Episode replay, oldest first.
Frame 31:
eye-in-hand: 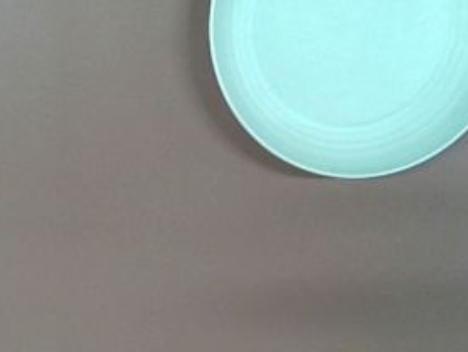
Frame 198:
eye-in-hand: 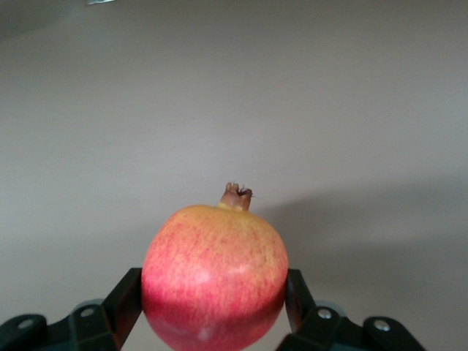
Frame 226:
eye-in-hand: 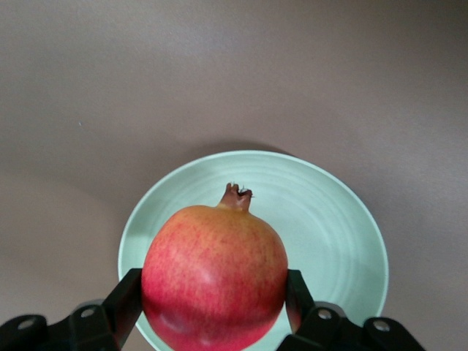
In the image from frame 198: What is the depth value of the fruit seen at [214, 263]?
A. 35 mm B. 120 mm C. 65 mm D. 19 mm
B. 120 mm
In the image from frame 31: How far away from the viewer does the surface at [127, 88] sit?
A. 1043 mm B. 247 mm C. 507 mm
C. 507 mm
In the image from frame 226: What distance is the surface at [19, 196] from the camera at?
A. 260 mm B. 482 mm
A. 260 mm
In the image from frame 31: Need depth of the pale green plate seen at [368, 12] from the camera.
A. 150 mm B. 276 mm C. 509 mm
C. 509 mm
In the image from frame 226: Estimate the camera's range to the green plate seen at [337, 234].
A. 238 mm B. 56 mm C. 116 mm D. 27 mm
A. 238 mm
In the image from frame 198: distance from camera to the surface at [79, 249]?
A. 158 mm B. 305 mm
B. 305 mm
